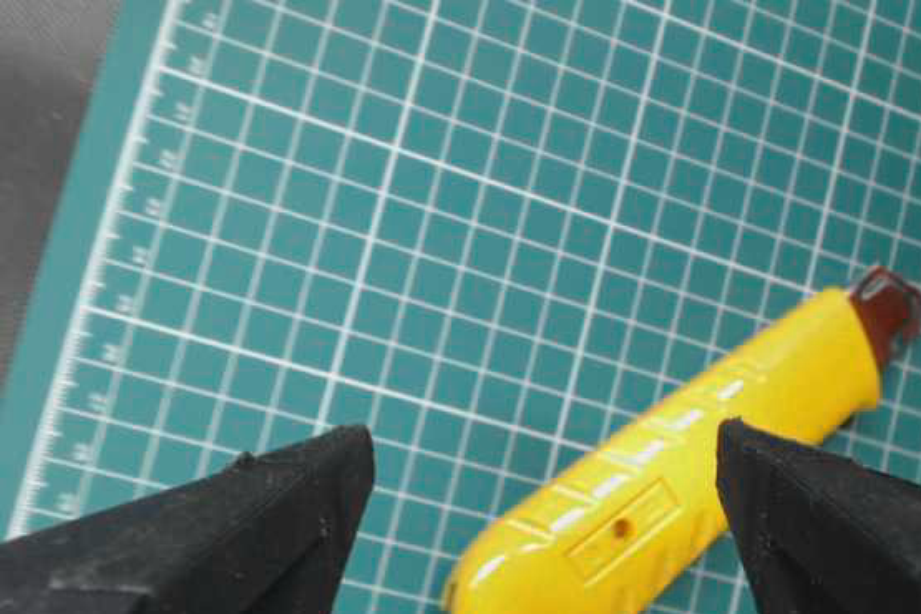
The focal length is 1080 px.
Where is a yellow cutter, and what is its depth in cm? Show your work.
Location: (664, 515)
Opposite edges: (613, 437), (712, 541)
Size in the image = √((712 - 613)² + (541 - 437)²) = 144 px
Real size ≈ 3.1 cm
Distance = focal length · real size / size in the image = 1080 · 3.1 / 144 = 23.2 cm
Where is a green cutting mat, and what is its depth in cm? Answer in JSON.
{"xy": [415, 199], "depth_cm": 22.8}
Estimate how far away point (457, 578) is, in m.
0.216
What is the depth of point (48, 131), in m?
0.210
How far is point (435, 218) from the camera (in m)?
0.229
